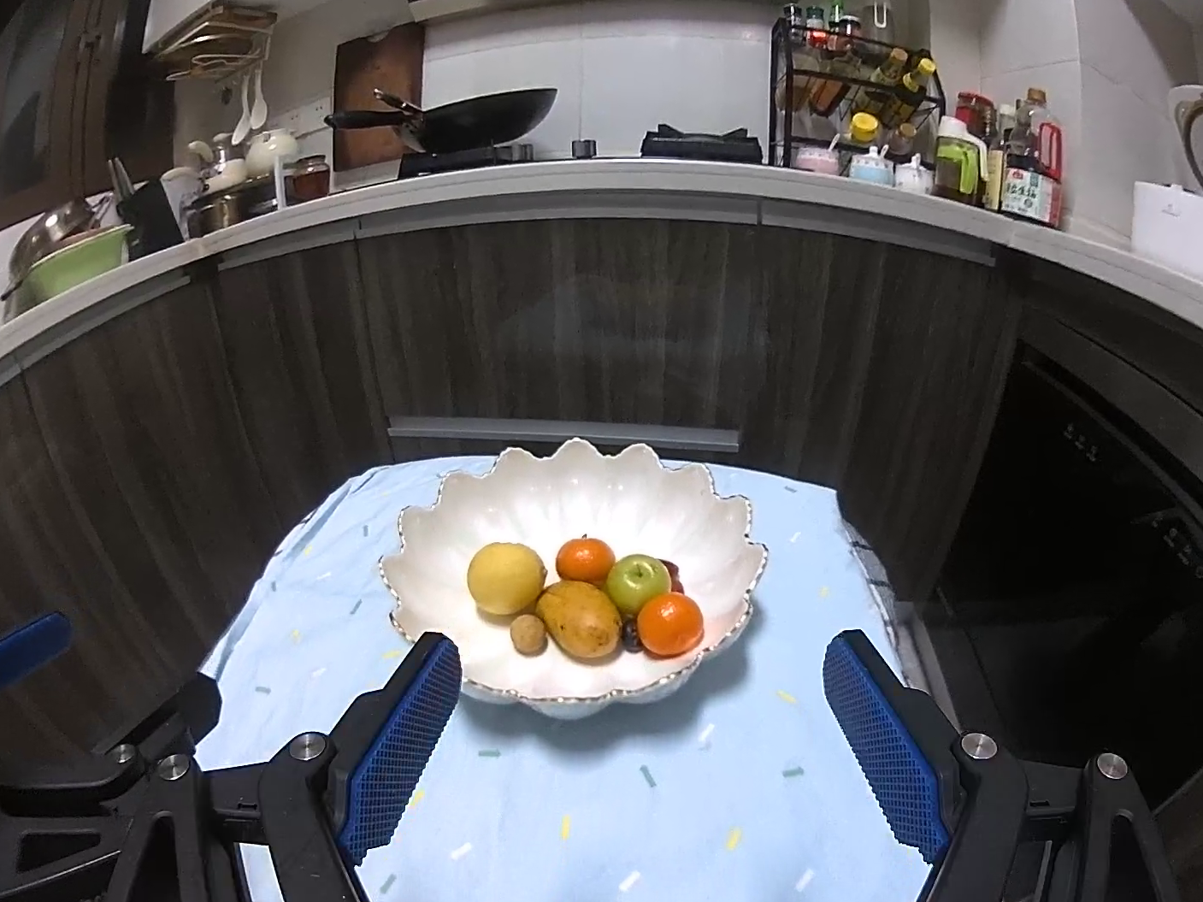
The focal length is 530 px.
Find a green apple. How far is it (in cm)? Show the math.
Pixel: (638, 582)
Edges: (611, 599), (661, 562)
Span in the image = sqrt((661 - 611)^2 + (599 - 562)^2) = 62 px
Physical span: about 4.5 cm
Distance = focal length * physical span / span in the image = 530 * 4.5 / 62 = 38.5 cm
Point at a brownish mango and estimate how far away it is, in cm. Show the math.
Pixel: (584, 618)
Edges: (552, 638), (612, 602)
Span in the image = sqrt((612 - 552)^2 + (638 - 602)^2) = 70 px
Physical span: about 4.9 cm
Distance = focal length * physical span / span in the image = 530 * 4.9 / 70 = 37.1 cm
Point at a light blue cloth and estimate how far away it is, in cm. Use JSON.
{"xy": [633, 825], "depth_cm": 26.1}
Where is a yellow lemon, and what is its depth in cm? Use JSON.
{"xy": [504, 578], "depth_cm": 36.8}
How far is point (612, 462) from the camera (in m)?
0.492
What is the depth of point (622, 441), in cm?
78.9
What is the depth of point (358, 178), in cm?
102.9
